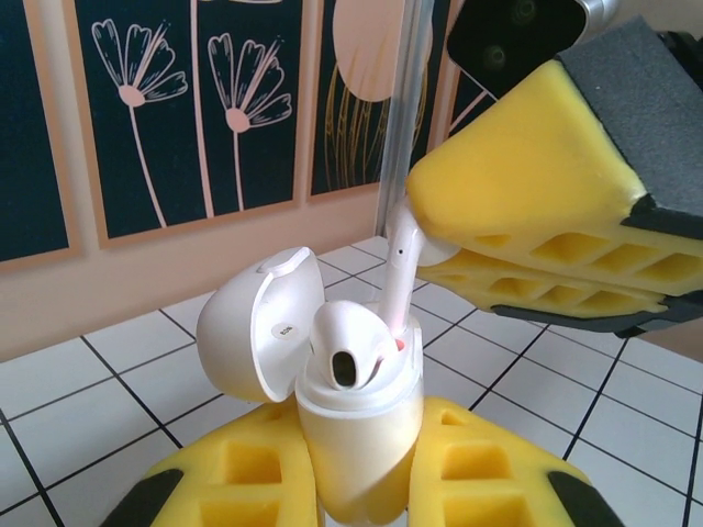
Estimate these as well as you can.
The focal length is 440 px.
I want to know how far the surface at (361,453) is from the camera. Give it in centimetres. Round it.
7 centimetres

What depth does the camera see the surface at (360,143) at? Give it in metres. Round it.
0.83 metres

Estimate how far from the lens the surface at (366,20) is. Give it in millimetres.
734 millimetres

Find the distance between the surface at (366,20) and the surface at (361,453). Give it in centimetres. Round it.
80 centimetres

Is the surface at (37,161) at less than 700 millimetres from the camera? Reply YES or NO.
YES

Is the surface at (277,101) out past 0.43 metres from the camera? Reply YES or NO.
YES

